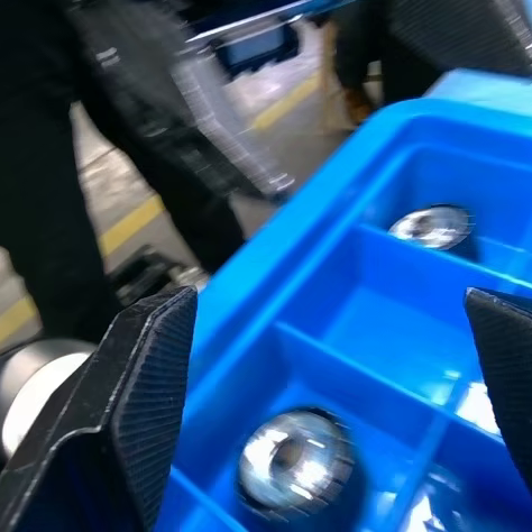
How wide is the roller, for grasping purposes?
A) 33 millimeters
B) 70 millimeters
A)

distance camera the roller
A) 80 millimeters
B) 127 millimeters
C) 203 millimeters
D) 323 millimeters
B)

